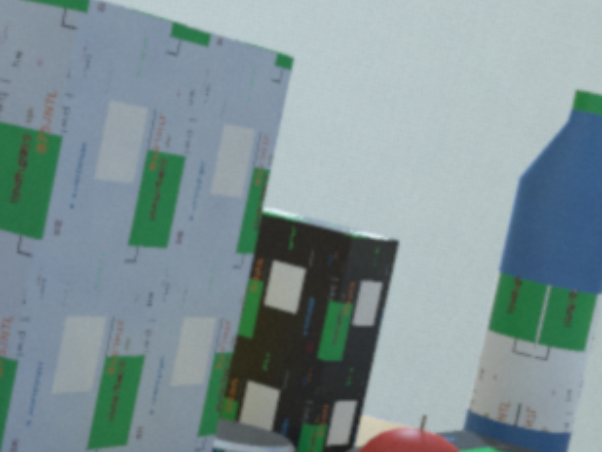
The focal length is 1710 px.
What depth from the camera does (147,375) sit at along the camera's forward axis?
94.7cm

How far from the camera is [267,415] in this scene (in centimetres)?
119.0

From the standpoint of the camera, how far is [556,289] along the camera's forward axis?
133.9 cm

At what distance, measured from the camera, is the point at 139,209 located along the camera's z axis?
90.7 centimetres

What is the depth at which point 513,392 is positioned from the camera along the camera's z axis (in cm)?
134.7

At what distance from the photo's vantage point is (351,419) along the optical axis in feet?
3.97

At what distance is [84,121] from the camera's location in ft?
2.79

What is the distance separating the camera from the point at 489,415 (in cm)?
135.6

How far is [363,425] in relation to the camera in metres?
1.44
